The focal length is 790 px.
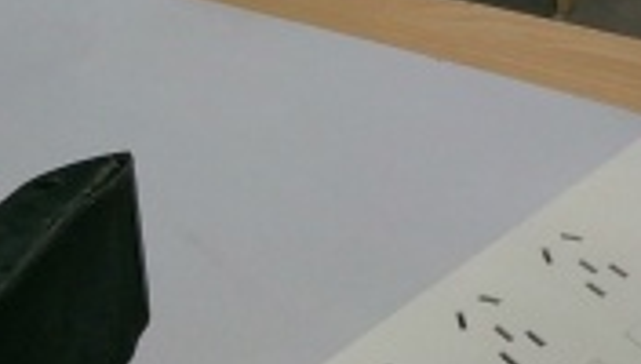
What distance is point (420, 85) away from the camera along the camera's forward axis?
42.8 centimetres

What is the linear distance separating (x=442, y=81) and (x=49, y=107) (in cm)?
22.5

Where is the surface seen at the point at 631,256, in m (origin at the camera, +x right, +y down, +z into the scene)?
(0.116, 0.028, 0.284)

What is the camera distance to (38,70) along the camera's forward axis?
19.77 inches

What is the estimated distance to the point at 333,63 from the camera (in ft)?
1.50

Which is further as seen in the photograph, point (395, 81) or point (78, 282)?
point (395, 81)

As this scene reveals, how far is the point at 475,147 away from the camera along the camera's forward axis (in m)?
0.38

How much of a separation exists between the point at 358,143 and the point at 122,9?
236mm

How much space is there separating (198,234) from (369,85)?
0.13 metres

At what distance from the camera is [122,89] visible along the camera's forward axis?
0.47 metres

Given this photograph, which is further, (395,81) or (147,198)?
(395,81)

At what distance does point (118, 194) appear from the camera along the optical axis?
0.297 ft

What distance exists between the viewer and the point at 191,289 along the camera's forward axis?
0.35 meters

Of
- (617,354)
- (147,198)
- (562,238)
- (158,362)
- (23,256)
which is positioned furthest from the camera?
(147,198)

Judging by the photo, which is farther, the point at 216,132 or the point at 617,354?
the point at 216,132

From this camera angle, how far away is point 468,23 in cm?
50.4

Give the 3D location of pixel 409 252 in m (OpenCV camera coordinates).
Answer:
(0.039, 0.030, 0.340)

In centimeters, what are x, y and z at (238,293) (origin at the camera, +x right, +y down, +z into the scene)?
(-3.3, 4.6, 34.0)

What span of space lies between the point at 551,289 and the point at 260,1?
1.162 feet

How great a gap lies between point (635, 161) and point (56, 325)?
0.29 meters

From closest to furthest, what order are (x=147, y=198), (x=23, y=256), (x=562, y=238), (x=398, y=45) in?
(x=23, y=256) < (x=562, y=238) < (x=147, y=198) < (x=398, y=45)

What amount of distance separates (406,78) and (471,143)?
0.228ft

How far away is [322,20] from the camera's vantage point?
1.750 ft
